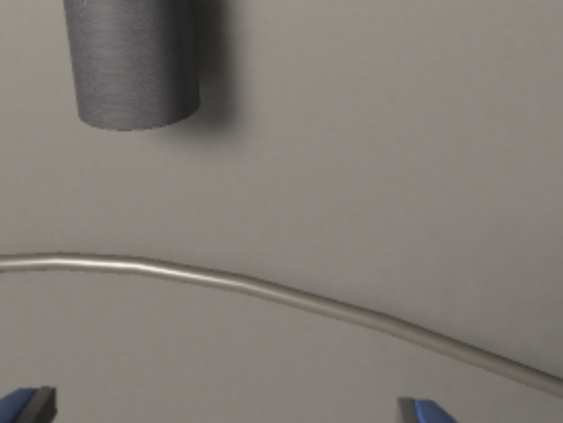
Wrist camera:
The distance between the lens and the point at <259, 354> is 11.7 inches.
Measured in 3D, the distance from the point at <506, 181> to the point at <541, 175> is 0.4 inches.
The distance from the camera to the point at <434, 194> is 10.2 inches.
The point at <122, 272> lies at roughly 11.3 inches from the camera.
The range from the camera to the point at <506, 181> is 10.0 inches.
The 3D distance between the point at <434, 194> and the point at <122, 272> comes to 4.0 inches.
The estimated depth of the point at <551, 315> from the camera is 10.7 inches.
